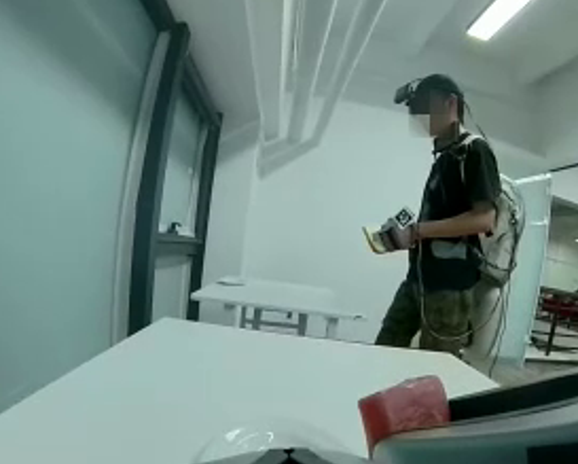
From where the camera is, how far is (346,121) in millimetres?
3274

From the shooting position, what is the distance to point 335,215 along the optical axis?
321.0 cm

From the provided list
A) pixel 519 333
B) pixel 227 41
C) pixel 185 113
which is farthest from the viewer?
pixel 519 333

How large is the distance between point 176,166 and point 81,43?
96.5cm

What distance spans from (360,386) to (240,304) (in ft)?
2.205

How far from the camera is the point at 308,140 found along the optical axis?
3.247 meters

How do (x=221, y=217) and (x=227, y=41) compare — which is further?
(x=221, y=217)

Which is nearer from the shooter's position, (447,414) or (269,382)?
(447,414)

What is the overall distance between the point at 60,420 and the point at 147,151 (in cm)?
111.3

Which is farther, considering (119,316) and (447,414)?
(119,316)

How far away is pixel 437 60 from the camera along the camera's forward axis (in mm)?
3370

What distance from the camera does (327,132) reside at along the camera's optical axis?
3.262 meters

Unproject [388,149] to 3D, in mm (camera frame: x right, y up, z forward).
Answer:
(1013, 869, 3270)

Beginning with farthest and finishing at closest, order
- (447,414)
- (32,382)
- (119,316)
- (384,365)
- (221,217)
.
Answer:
(221,217)
(119,316)
(32,382)
(384,365)
(447,414)

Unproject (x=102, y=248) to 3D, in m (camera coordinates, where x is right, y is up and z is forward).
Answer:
(-0.638, -0.040, 1.017)

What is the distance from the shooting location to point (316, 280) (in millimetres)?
3164

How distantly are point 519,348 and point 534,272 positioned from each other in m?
0.915

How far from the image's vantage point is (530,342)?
3411 mm

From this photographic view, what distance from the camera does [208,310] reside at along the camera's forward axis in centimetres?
211.2

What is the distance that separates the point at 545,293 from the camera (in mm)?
3419

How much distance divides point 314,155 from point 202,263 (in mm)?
1696

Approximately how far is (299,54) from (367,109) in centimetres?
176.7

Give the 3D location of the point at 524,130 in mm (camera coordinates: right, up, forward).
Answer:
(2779, 1324, 3392)
